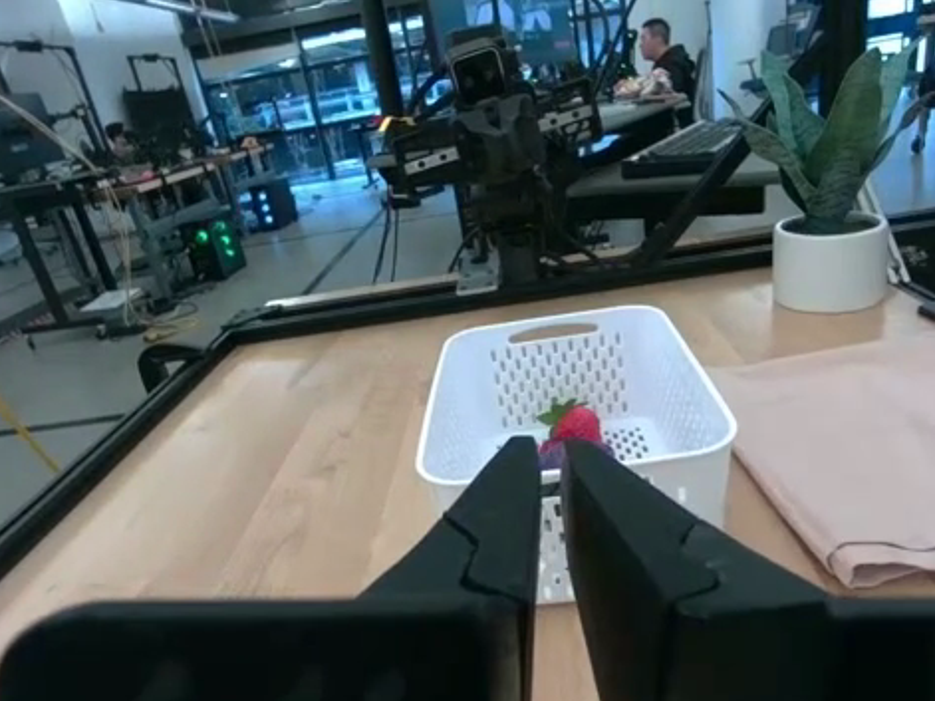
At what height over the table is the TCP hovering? 0.186 metres
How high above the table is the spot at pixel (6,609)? 0.000 metres
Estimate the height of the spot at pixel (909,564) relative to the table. 0.019 metres
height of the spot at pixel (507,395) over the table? 0.036 metres
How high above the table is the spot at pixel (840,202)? 0.092 metres
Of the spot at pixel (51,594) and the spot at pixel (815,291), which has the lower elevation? the spot at pixel (51,594)
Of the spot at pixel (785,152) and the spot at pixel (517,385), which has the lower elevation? the spot at pixel (517,385)
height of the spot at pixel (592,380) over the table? 0.040 metres
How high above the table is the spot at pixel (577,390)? 0.034 metres
